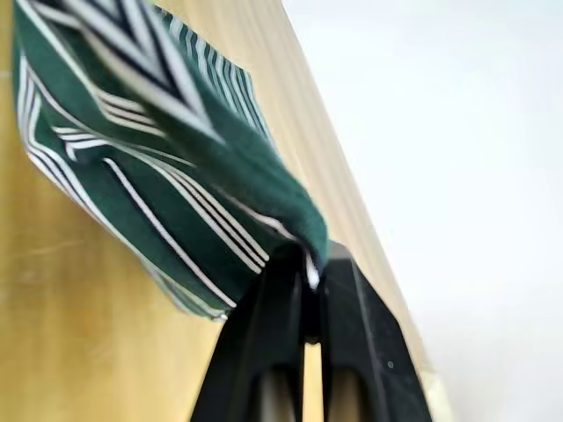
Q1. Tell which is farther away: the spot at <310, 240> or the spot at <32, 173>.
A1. the spot at <32, 173>

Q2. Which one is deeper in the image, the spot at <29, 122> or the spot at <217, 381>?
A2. the spot at <29, 122>

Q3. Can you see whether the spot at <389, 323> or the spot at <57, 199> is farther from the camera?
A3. the spot at <57, 199>

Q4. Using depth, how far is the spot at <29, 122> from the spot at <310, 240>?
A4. 0.181 m

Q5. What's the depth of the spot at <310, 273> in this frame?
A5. 0.069 m

